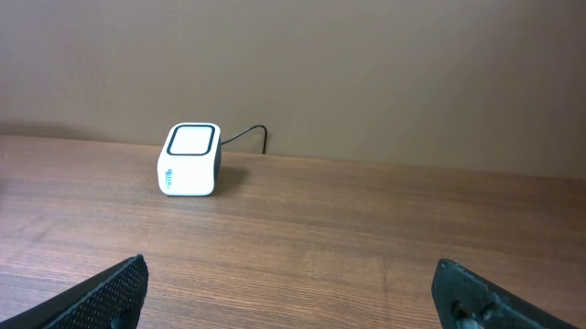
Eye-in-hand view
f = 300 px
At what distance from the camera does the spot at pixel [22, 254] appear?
0.357 m
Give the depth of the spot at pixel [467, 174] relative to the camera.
0.590 m
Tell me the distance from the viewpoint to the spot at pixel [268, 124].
0.622 m
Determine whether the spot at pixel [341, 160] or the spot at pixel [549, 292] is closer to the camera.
The spot at pixel [549, 292]
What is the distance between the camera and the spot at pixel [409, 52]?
0.523 m
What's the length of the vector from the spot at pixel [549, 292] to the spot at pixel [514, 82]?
0.364 m
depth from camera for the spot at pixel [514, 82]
0.522 m
